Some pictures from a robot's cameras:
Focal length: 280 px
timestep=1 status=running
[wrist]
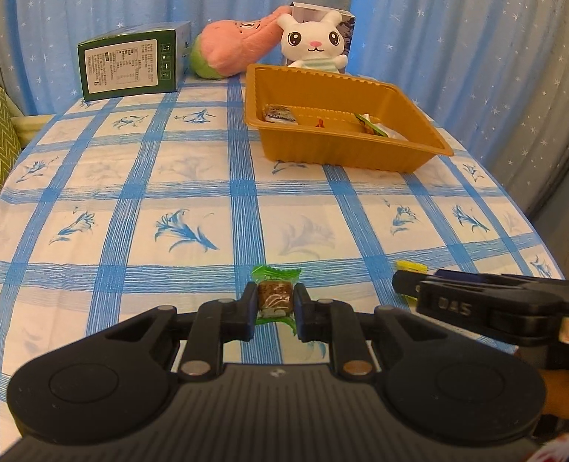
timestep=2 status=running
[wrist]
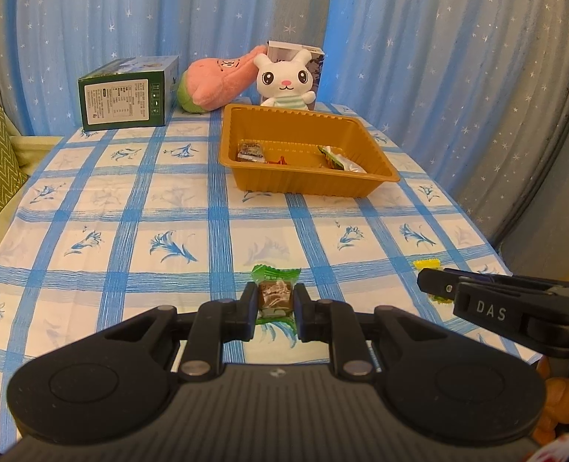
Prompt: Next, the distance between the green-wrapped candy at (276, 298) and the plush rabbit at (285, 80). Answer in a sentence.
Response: The direct distance between the green-wrapped candy at (276, 298) and the plush rabbit at (285, 80) works out to 51.4 cm.

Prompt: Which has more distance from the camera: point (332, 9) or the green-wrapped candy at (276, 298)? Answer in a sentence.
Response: Of the green-wrapped candy at (276, 298) and point (332, 9), the more distant from the viewpoint is point (332, 9).

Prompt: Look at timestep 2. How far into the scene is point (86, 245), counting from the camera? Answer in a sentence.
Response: From the lens, point (86, 245) is about 28.0 cm away.

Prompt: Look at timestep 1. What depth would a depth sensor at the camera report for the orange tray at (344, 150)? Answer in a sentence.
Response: The orange tray at (344, 150) sits 31.3 cm from the camera.

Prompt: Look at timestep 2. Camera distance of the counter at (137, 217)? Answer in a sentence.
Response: The depth of the counter at (137, 217) is 33.1 cm.

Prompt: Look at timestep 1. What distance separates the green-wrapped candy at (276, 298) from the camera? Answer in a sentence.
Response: The z-distance from the camera to the green-wrapped candy at (276, 298) is 13.7 cm.

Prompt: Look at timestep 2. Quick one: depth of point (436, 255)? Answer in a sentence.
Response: Along the camera's viewing axis, point (436, 255) is 37.6 cm out.

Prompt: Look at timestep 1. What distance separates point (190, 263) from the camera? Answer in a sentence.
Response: Point (190, 263) lies at roughly 21.9 cm from the camera.

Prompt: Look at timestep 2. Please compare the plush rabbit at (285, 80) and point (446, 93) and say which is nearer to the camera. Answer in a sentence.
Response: Between the plush rabbit at (285, 80) and point (446, 93), the lens is nearest to the plush rabbit at (285, 80).

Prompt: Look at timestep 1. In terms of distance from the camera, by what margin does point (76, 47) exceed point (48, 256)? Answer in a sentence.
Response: With point (48, 256) set to zero depth, point (76, 47) sits at 43.4 cm.

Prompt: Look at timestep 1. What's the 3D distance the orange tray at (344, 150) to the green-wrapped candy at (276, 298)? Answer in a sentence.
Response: As the crow flies, the orange tray at (344, 150) to the green-wrapped candy at (276, 298) is 23.1 cm.

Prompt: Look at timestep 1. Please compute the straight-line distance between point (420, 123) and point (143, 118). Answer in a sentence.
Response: The segment joining point (420, 123) and point (143, 118) has a length of 42.6 cm.

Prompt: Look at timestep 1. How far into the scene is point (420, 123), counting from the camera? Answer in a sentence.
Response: Looking through the camera, point (420, 123) is about 36.1 cm away.

